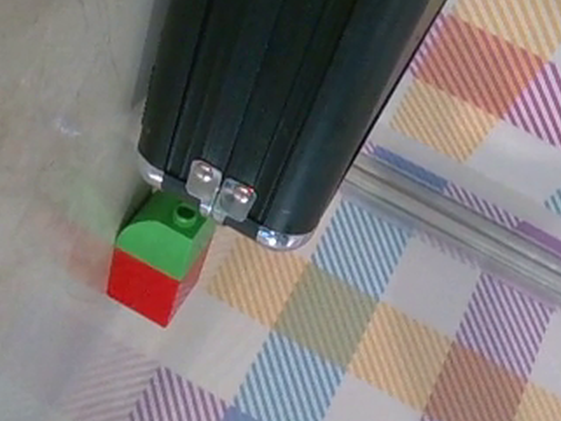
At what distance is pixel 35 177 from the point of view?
0.588 feet

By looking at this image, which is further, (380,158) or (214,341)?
(380,158)

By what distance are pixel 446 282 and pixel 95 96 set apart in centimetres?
63.4

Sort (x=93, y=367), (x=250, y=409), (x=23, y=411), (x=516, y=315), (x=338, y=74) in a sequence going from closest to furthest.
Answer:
(x=338, y=74)
(x=23, y=411)
(x=93, y=367)
(x=250, y=409)
(x=516, y=315)

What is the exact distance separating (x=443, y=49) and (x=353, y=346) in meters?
0.313

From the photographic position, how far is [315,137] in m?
0.189

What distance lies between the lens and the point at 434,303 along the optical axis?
755 mm

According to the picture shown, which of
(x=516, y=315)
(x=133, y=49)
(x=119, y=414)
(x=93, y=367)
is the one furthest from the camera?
(x=516, y=315)

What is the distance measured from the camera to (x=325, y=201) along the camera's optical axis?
214mm

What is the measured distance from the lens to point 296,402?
2.257 feet

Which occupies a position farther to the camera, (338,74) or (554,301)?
(554,301)

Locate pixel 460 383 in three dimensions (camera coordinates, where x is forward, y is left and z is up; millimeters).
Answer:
(722, -187, -180)

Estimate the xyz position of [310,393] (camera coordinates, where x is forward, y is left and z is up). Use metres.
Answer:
(0.694, -0.030, -0.185)

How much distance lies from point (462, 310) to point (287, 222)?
0.589 metres

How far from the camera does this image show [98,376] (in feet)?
1.284

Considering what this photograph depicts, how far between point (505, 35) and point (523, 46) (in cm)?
1.7

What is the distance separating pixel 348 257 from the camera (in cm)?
76.2

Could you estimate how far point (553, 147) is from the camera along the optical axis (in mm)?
636

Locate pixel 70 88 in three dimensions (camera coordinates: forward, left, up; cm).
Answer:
(17.2, 5.3, 3.1)

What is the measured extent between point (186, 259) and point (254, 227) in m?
0.064

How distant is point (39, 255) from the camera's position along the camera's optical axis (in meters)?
0.210

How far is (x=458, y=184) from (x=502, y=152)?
8.1 cm
